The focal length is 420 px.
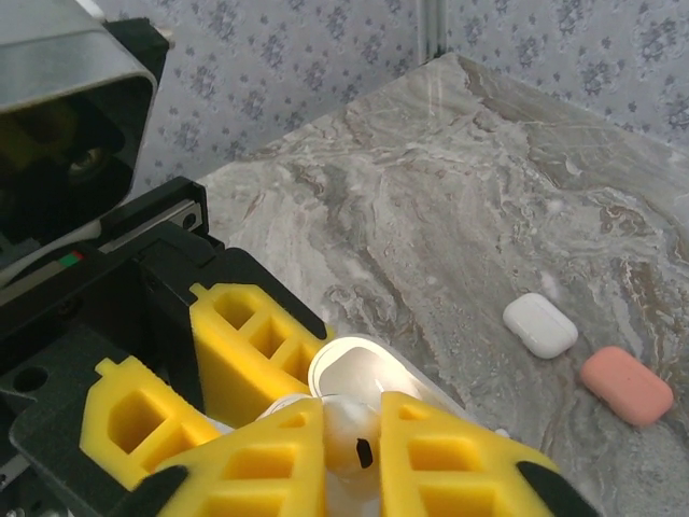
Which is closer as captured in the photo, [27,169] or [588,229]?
[27,169]

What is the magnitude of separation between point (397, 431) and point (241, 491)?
2.8 centimetres

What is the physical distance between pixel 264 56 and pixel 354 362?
63.8cm

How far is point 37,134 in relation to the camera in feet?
0.219

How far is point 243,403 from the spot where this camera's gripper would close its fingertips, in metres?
0.033

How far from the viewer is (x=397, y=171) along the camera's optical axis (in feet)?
1.817

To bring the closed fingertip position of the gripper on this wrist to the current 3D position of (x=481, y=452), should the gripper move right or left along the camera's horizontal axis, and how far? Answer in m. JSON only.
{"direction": "right", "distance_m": 0.021}

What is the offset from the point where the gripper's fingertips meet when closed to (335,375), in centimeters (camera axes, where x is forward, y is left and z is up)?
(0.7, 0.4, 0.8)

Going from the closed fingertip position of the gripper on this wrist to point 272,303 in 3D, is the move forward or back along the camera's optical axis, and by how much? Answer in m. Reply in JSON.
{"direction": "forward", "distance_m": 0.022}

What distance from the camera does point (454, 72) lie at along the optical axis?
2.244ft

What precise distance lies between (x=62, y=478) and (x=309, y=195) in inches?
19.34

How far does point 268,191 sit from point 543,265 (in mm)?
355

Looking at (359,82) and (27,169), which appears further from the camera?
(359,82)

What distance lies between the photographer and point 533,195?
487 mm

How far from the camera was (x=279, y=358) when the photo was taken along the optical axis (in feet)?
0.346

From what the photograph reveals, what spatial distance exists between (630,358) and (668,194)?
0.228 metres

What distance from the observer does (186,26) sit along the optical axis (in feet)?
1.817

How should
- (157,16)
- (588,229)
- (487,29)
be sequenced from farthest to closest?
(487,29), (157,16), (588,229)

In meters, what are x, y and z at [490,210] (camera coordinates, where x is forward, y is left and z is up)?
(0.483, -0.165, 0.055)

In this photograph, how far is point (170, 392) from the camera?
0.315 feet

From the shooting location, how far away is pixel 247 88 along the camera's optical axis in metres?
0.649

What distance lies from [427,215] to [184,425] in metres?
0.433

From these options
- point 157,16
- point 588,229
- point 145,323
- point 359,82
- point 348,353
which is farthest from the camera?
point 359,82

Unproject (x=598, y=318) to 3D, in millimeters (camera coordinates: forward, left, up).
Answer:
(380, -229, -55)

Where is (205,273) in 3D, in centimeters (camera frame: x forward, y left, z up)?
(11.9, 4.0, -0.4)

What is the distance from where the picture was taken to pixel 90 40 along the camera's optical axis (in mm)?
71
